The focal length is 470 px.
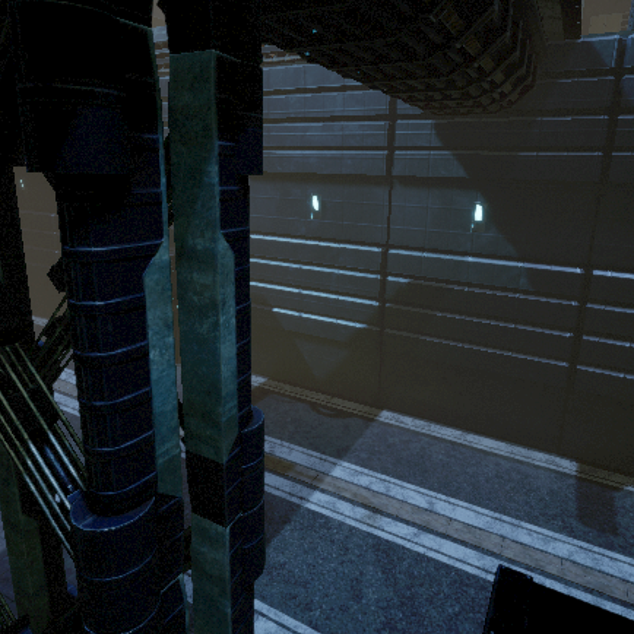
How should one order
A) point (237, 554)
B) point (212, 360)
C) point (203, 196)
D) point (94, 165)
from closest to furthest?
point (94, 165) < point (203, 196) < point (212, 360) < point (237, 554)

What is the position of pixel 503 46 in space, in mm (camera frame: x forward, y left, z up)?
(8122, -3385, 4948)

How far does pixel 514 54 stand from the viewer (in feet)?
27.2

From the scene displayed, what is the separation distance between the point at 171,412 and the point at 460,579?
1008 centimetres

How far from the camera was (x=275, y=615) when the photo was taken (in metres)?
9.56

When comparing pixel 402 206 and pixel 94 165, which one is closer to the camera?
pixel 94 165

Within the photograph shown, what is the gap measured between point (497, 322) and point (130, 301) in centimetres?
1385

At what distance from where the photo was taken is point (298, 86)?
15518mm

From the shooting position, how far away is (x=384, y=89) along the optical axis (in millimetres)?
9673

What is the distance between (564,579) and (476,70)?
35.2 feet

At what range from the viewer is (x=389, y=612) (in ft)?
31.7

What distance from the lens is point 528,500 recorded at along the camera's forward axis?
12.8 meters

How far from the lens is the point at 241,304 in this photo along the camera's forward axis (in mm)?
3030

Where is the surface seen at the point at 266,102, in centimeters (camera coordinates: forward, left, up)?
(1628, 182, 770)

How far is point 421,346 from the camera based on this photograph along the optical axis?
1587 centimetres

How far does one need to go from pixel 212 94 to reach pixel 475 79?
822cm

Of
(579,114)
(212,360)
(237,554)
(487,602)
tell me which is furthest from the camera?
(579,114)

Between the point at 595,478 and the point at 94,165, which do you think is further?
the point at 595,478

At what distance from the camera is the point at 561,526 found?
11925mm

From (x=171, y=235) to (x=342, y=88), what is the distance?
31.9 feet

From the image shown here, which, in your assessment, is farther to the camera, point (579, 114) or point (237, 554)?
point (579, 114)

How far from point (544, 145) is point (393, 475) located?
10201mm

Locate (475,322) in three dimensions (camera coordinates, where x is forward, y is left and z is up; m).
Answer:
(14.75, -5.01, -0.12)
